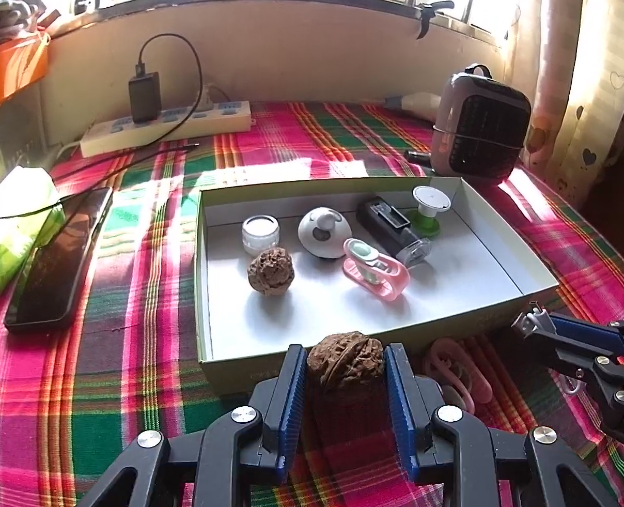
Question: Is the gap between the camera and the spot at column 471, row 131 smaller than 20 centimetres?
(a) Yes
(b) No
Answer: b

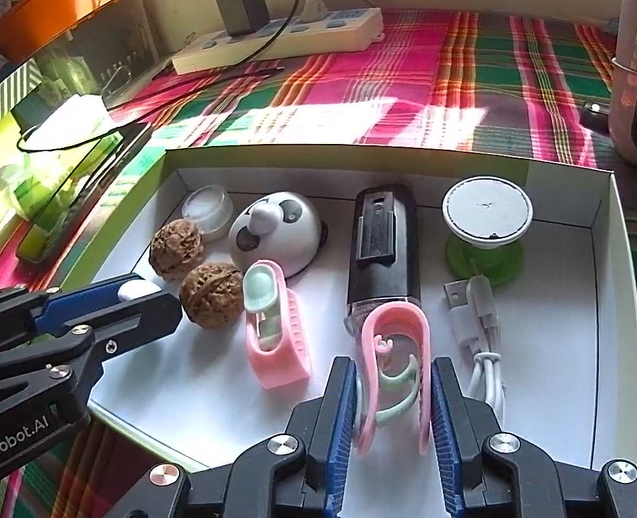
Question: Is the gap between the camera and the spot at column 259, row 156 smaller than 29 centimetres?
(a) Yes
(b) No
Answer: a

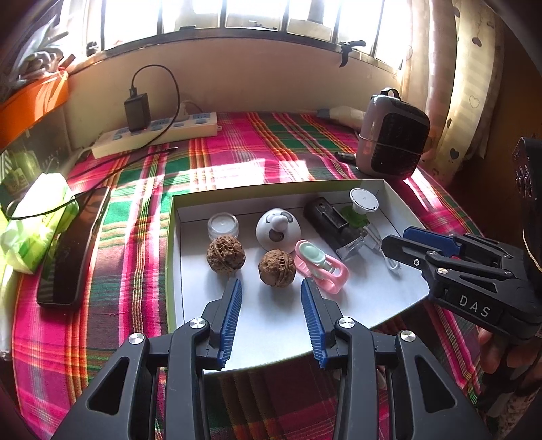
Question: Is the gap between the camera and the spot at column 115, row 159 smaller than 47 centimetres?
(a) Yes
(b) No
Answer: a

